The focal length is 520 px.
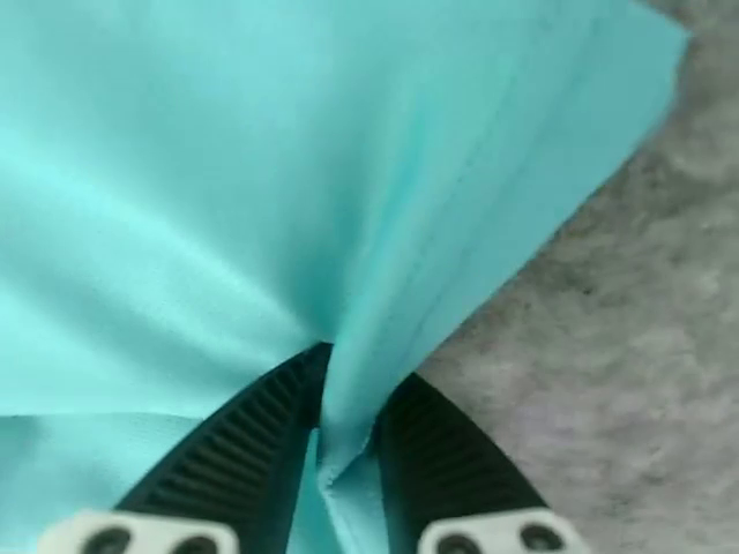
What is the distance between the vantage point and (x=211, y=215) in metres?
0.098

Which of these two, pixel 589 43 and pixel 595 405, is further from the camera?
pixel 595 405

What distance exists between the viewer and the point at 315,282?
0.108 metres

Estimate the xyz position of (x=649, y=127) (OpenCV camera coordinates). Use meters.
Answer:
(0.042, -0.024, 0.082)

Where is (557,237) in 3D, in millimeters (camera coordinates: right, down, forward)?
(32, -7, 96)

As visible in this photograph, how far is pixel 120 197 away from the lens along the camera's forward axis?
0.320ft

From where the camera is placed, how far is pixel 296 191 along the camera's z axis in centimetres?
9.4

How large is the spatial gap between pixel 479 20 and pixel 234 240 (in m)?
0.059

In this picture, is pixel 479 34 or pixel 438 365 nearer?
pixel 479 34

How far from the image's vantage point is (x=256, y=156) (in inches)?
3.55

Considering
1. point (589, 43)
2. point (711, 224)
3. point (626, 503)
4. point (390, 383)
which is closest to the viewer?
point (589, 43)

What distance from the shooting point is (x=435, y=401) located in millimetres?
110

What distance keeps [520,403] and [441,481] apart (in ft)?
0.141

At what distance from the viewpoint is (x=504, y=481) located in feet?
0.283

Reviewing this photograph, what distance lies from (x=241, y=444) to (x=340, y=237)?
4.2cm

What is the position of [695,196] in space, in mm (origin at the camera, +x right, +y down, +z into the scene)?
(55, -14, 91)

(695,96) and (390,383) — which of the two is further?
(390,383)

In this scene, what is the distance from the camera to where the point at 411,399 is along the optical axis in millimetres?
111

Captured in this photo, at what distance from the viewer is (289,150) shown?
0.089 meters

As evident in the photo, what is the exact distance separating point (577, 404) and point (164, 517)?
9.1 cm

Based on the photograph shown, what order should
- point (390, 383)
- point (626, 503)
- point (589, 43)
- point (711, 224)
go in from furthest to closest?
point (626, 503)
point (390, 383)
point (711, 224)
point (589, 43)

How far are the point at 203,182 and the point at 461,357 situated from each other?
0.064 m
